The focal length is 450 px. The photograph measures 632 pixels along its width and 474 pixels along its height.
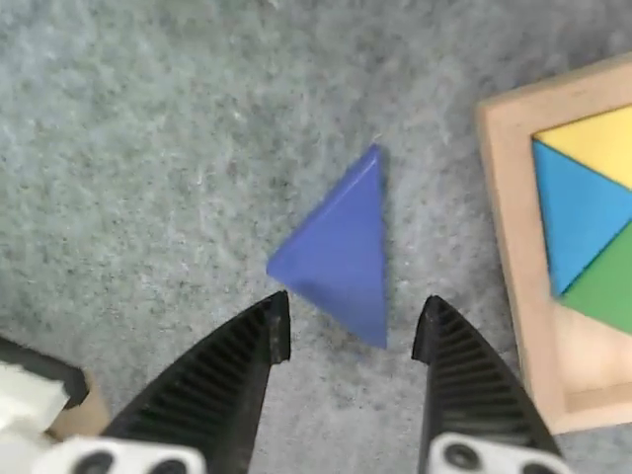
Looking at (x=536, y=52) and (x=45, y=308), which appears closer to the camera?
(x=536, y=52)

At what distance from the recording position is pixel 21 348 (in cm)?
16.3

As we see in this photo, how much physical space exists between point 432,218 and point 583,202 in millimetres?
40

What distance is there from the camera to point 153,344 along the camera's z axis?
0.525 feet

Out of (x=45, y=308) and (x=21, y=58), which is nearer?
(x=21, y=58)

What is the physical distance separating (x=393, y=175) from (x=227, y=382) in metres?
0.08

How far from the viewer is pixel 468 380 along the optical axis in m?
0.09

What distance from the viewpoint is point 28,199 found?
0.447ft

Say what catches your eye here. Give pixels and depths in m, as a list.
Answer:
- blue triangle (341, 252): 0.140 m
- wooden tray (504, 197): 0.124 m

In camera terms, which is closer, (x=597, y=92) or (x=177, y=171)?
(x=597, y=92)

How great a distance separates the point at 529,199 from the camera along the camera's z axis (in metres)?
0.12

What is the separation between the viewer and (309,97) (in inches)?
4.83

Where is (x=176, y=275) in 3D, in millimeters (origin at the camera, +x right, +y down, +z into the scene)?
(-44, 14, 147)

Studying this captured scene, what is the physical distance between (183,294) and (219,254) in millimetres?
21

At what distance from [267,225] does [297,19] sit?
0.191 feet

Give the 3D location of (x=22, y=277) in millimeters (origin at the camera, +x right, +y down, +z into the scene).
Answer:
(-95, 15, 149)

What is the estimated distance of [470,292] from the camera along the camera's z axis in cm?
14.8

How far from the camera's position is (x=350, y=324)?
0.502ft
